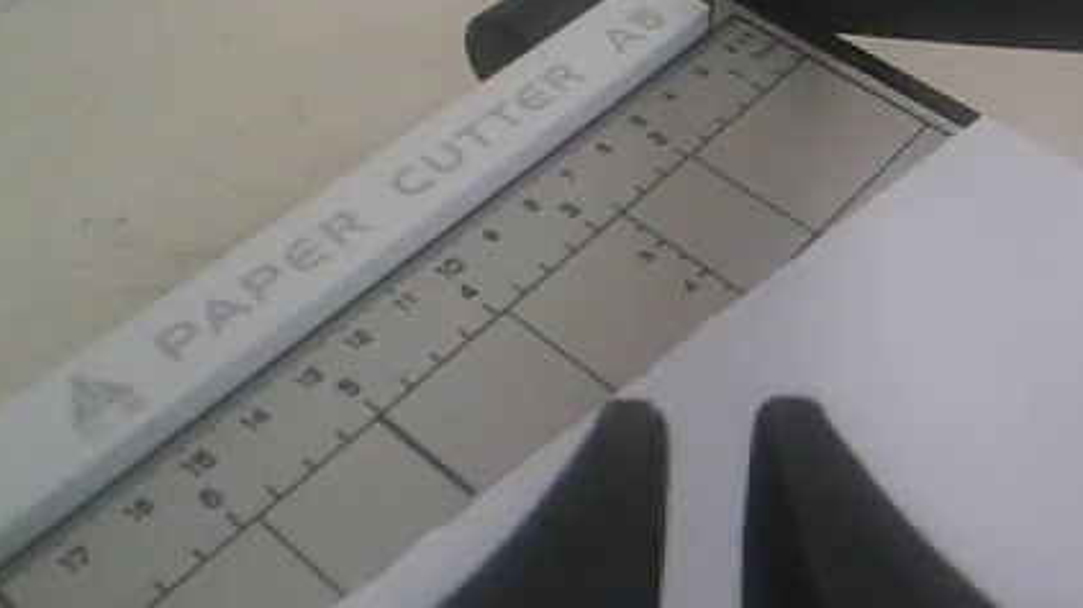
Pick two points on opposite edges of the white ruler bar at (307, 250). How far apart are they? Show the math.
Actual size: about 1.8 cm
Edge pixels: (283, 217), (346, 304)
Size in pixels = sqrt((346 - 283)^2 + (304 - 217)^2) = 107 px
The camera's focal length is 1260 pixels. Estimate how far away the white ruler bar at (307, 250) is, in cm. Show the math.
Distance from the camera = focal length * actual size / size in pixels = 1260 * 1.8 / 107 = 21.2 cm
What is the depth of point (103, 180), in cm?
27.3
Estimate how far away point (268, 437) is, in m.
0.191
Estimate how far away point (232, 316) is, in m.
0.196
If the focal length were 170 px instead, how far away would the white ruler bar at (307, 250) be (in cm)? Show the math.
Distance from the camera = focal length * actual size / size in pixels = 170 * 1.8 / 107 = 2.9 cm
